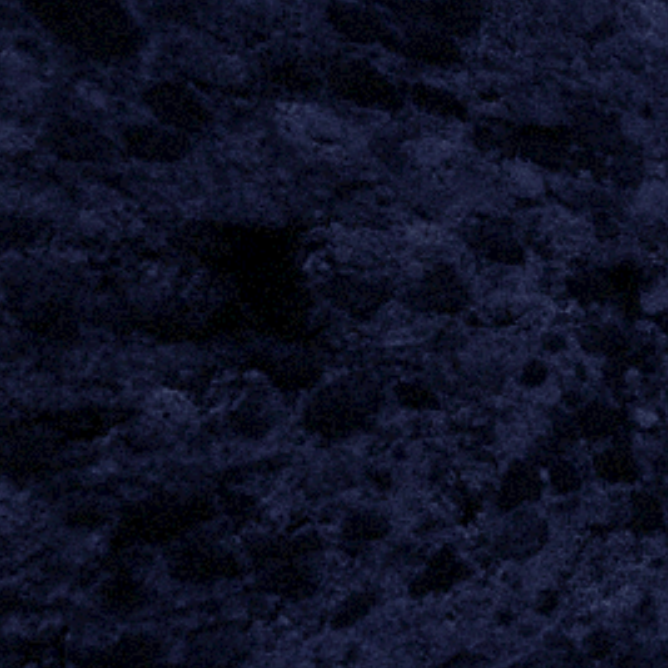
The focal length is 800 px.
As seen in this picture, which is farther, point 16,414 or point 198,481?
point 198,481

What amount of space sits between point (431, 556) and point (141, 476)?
2.60 ft

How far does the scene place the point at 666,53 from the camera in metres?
3.15

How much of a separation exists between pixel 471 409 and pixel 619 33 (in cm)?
163

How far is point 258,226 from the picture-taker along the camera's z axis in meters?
2.14

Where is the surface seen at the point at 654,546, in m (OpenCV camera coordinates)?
(1.09, 0.72, 2.51)

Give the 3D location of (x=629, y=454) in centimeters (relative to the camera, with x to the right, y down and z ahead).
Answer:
(100, 41, 256)

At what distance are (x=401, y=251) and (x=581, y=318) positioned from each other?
701 mm

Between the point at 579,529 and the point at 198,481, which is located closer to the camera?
the point at 198,481

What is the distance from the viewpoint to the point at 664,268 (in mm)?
2859

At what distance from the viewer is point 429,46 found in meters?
2.56

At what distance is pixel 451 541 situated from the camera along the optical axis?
215cm

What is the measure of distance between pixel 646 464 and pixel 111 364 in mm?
1741

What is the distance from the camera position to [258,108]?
2228mm

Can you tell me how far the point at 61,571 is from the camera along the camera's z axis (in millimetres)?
1711

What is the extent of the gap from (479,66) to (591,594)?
170cm

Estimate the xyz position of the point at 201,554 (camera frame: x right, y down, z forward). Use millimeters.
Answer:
(-297, 515, 1846)

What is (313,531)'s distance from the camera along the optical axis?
1.98 m

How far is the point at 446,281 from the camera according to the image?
7.79 feet

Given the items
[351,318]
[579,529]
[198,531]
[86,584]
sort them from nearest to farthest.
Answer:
[86,584]
[198,531]
[351,318]
[579,529]

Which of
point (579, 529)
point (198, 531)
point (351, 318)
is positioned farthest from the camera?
point (579, 529)

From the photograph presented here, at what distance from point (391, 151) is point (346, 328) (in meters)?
0.56

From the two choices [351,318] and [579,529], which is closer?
[351,318]
